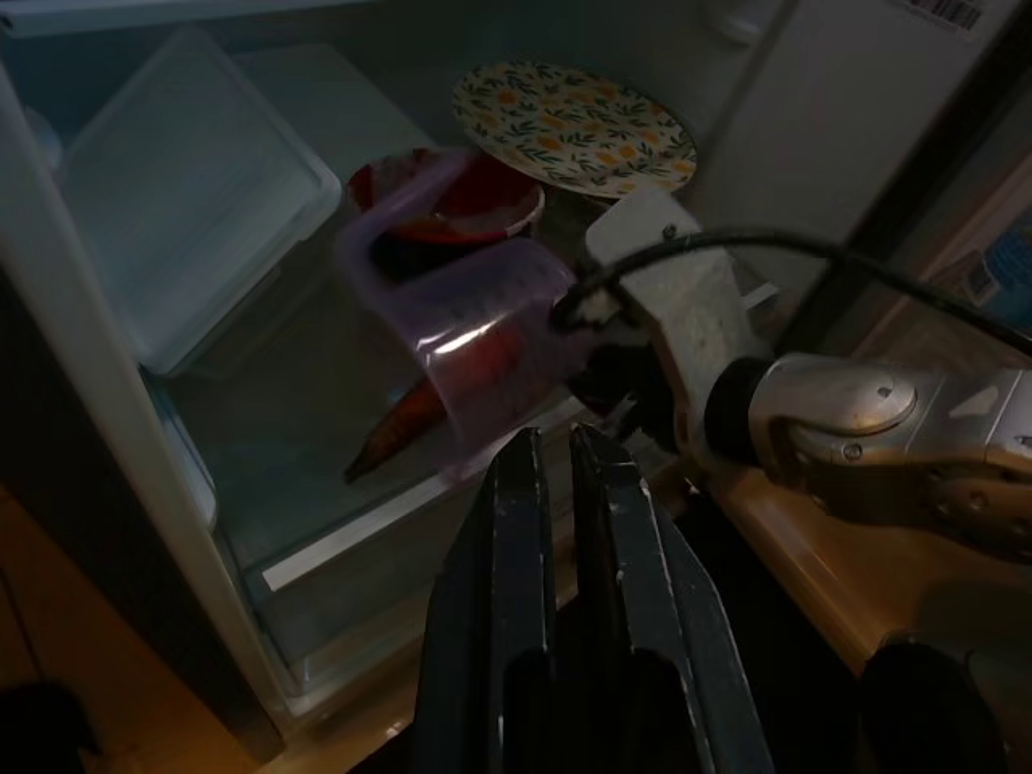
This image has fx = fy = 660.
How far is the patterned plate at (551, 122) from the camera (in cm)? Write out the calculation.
True size ~ 18.0 cm
Edges: (453, 92), (694, 167)
Apparent size = sqrt((694 - 453)**2 + (167 - 92)**2) = 252 px
Distance = focal length * true size / apparent size = 660 * 18.0 / 252 = 47.1 cm
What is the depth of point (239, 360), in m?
0.367
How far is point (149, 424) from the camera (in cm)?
18.5
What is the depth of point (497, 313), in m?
0.324
